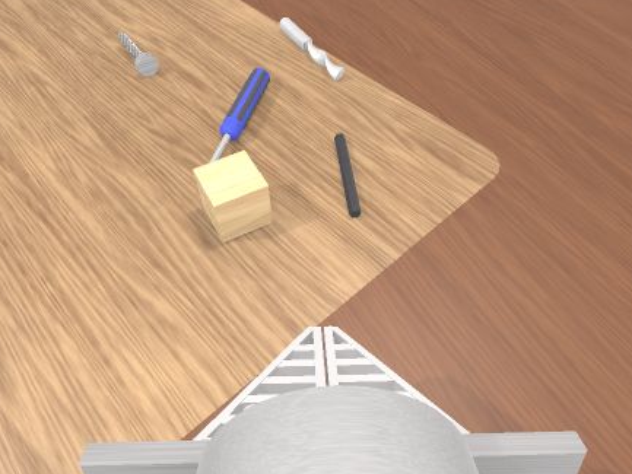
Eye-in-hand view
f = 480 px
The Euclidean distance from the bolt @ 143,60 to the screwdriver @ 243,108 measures 0.09 m.
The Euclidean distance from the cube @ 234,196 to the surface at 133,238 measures 0.06 m.
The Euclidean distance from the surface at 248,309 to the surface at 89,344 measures 0.07 m.
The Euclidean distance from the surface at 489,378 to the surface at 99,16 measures 0.37 m.
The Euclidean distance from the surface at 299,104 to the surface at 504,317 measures 0.18 m.
